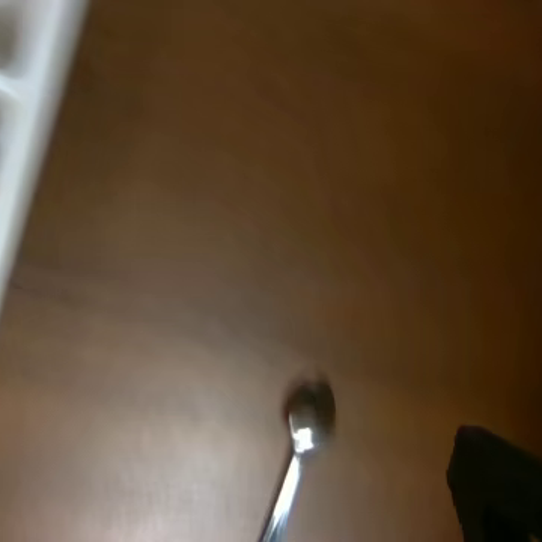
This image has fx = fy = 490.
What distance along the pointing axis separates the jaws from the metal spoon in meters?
0.258 m
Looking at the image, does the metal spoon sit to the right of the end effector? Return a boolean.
true
